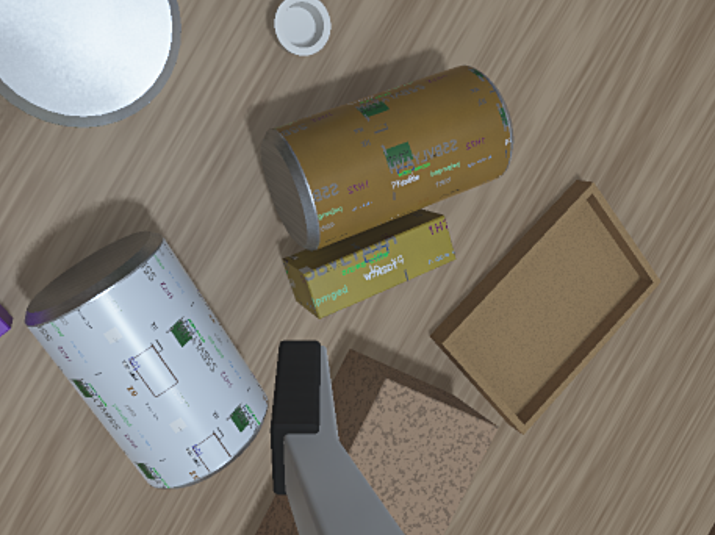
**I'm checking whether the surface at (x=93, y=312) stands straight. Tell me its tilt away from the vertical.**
Around 81°.

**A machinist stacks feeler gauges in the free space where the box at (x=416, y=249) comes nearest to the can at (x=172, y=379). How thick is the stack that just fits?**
Around 4.4 cm.

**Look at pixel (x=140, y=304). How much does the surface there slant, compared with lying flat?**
Around 19°.

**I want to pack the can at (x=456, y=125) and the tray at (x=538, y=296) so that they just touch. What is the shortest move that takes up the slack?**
Around 6.5 cm.

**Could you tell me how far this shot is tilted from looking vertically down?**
Around 26°.

